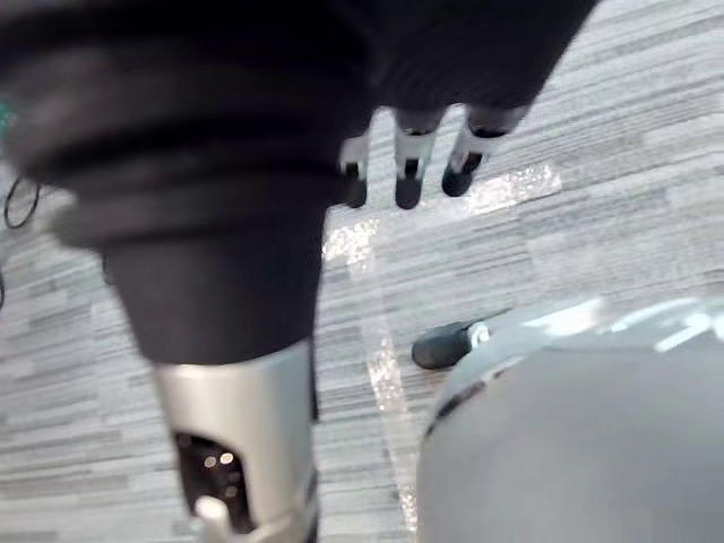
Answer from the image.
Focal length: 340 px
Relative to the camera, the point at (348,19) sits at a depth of 5.0 cm.
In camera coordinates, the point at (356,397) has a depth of 57.6 cm.
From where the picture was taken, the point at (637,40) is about 55.1 cm away.
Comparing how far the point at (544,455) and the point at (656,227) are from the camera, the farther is the point at (656,227).
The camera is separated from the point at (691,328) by 17.8 cm.
